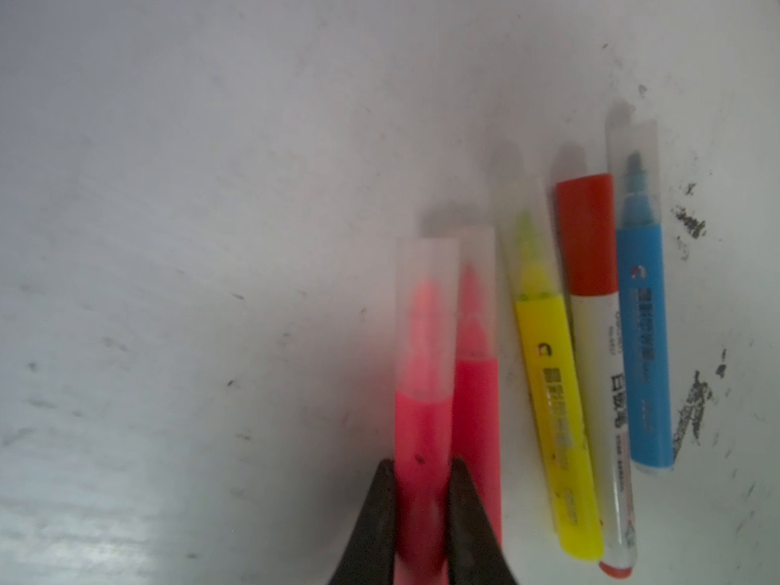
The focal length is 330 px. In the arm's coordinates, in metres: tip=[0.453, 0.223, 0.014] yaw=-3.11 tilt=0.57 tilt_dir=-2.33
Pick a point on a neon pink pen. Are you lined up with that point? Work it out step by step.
Neon pink pen: pixel (421, 420)
Spot straight below the gripper: (418, 475)
Gap right in the picture: about -0.005 m
Gap up in the picture: about 0.022 m
Picture right, in the arm's axes = (cos(yaw), sin(yaw)) = (cos(-3.11), sin(-3.11)) = (-1.000, -0.032)
Picture up, in the arm's axes = (-sin(yaw), cos(yaw)) = (0.032, -1.000)
Move = gap right * picture right + gap up * picture up = -0.005 * (-1.000, -0.032) + 0.022 * (0.032, -1.000) = (0.006, -0.022) m
New position = tip + move = (0.453, 0.223) + (0.006, -0.022) = (0.459, 0.201) m
Distance to move = sqrt(0.006^2 + (-0.022)^2) = 0.023 m
Lined up (within 0.02 m)? 0.023 >= 0.02, so no
